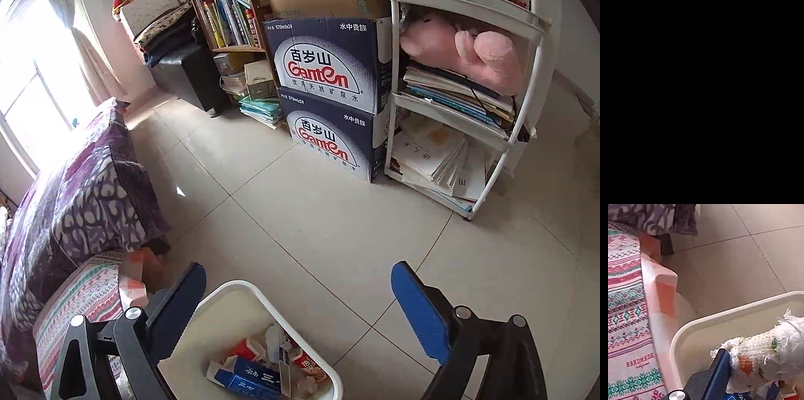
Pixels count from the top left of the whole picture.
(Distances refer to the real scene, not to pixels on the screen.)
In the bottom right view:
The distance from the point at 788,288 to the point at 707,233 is 34.7 centimeters.
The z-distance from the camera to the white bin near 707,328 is 28.0 centimeters.
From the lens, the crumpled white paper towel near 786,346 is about 11.1 centimeters away.
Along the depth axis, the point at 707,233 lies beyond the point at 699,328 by 47.7 centimeters.
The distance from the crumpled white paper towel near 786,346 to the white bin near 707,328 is 17.4 centimeters.
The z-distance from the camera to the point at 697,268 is 67.1 centimeters.
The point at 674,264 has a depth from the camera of 68.8 centimeters.
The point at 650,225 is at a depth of 48.7 centimeters.
